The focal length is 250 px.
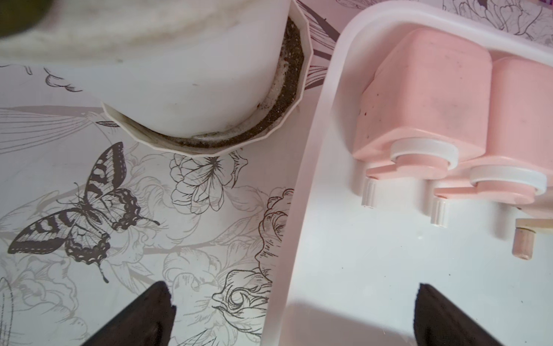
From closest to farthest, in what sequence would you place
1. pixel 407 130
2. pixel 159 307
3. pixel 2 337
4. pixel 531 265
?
pixel 159 307, pixel 407 130, pixel 2 337, pixel 531 265

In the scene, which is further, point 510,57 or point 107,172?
point 107,172

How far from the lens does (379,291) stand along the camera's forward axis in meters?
0.183

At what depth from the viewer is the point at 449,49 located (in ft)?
0.428

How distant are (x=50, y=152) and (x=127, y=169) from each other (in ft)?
0.172

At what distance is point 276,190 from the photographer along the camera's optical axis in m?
0.192

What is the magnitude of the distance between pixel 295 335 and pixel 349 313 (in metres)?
0.041

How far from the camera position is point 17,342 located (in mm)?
171

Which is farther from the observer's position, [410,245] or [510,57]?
[410,245]

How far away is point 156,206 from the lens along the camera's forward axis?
0.612 feet

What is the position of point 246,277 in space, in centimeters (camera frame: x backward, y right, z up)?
(-18.2, -2.0, -6.8)

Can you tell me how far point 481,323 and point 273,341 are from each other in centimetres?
17.4

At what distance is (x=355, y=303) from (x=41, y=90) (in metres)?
0.270

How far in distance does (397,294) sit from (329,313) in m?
0.052

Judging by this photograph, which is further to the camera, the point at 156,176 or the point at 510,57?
the point at 156,176

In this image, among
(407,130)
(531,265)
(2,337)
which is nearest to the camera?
(407,130)

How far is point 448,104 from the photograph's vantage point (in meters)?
0.127

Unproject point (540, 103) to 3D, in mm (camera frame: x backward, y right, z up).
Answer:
(-129, 150, 37)

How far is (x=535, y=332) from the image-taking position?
0.185m

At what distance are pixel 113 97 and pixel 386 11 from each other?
0.494 feet

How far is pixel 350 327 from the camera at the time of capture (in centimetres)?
17.9

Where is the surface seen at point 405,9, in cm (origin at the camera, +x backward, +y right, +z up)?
(-13.8, 7.7, 9.1)

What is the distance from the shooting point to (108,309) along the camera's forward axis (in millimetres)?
176
